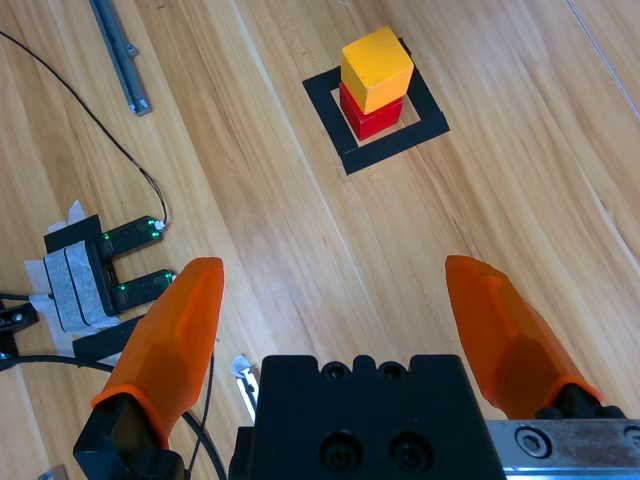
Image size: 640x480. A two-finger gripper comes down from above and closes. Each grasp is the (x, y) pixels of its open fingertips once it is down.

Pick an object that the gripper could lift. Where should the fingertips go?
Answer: [[325, 107], [423, 56]]

